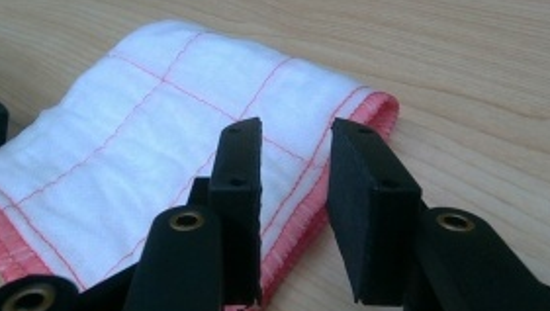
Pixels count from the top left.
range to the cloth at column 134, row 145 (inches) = 6.9
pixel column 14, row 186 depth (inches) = 6.4
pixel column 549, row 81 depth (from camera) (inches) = 7.2
